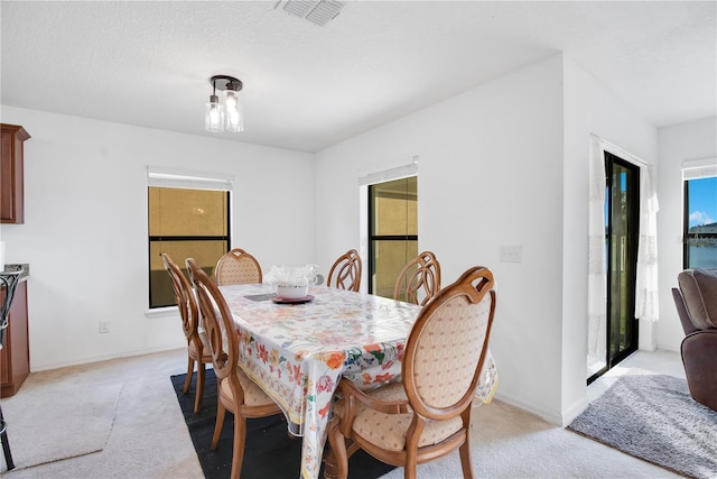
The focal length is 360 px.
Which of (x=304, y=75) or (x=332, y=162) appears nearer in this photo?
(x=304, y=75)

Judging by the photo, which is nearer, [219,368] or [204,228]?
[219,368]

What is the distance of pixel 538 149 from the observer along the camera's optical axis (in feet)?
7.81

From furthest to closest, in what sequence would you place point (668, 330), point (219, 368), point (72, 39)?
point (668, 330), point (72, 39), point (219, 368)

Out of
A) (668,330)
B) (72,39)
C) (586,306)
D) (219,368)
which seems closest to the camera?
(219,368)

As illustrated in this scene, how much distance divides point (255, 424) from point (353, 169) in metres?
2.81

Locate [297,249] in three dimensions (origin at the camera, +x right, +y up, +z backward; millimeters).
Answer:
(-799, -132, -4766)

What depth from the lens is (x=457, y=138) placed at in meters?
2.91

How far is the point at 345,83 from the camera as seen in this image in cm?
271

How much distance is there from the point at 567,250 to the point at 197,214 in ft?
12.0

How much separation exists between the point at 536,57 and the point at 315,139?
99.7 inches

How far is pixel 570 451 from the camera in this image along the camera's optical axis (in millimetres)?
1984

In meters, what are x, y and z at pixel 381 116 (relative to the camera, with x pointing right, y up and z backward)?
(0.22, 1.17, -3.44)

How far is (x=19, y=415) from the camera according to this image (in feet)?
7.82

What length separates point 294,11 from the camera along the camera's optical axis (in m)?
1.81

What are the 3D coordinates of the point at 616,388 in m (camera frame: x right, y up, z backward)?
(1.99, -1.15, -2.81)

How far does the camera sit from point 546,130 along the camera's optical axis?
92.0 inches

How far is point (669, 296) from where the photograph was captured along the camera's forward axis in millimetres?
3721

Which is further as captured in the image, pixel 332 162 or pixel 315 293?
pixel 332 162

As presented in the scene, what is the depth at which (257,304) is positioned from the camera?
2.23 meters

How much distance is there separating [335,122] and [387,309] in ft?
7.31

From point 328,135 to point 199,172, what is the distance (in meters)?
1.47

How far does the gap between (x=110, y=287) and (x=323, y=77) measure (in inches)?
113
